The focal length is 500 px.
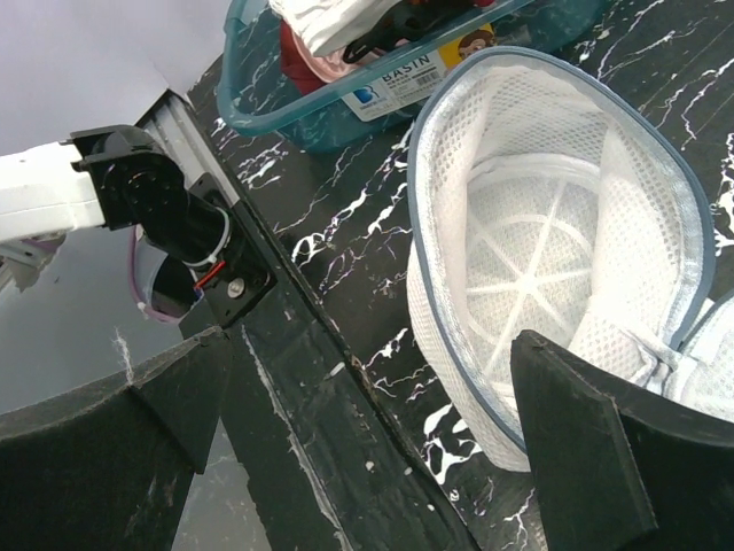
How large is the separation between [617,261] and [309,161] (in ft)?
1.088

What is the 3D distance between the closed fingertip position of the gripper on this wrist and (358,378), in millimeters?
233

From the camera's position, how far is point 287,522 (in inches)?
13.93

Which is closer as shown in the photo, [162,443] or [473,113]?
[162,443]

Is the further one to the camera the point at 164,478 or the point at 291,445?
the point at 291,445

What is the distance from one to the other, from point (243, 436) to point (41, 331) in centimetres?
39.7

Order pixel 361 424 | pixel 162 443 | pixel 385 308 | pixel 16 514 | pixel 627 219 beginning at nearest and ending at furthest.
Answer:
1. pixel 16 514
2. pixel 162 443
3. pixel 627 219
4. pixel 361 424
5. pixel 385 308

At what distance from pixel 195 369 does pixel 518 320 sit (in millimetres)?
236

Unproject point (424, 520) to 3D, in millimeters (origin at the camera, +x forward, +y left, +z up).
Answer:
(306, -36, -153)

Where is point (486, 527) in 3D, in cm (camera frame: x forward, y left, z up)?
(28.3, -7.0, -14.6)

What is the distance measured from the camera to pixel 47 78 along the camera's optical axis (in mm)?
619

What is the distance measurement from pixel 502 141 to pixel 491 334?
0.122 metres

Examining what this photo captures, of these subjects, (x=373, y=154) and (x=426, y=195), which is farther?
(x=373, y=154)

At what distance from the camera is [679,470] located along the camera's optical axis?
0.061 metres

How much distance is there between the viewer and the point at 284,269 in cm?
45.8

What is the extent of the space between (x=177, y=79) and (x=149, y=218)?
353 mm

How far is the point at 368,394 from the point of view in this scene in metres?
0.363

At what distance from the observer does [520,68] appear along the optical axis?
22.7 centimetres

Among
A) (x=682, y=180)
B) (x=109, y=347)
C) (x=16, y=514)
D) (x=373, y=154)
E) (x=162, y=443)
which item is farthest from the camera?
(x=109, y=347)

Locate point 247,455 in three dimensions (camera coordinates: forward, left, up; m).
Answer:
(0.396, 0.094, -0.142)

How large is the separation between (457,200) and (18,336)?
26.48 inches

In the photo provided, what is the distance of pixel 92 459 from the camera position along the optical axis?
3.22 inches

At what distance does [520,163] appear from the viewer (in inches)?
12.57

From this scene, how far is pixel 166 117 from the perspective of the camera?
27.09 inches

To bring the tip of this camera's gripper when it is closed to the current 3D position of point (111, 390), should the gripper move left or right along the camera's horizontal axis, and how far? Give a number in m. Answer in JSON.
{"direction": "left", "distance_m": 0.048}

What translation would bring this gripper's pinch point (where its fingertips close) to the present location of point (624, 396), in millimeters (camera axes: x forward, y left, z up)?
(-62, -47, -3)

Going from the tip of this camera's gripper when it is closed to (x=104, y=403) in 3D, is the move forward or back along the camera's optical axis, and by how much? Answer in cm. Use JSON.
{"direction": "back", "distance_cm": 6.0}
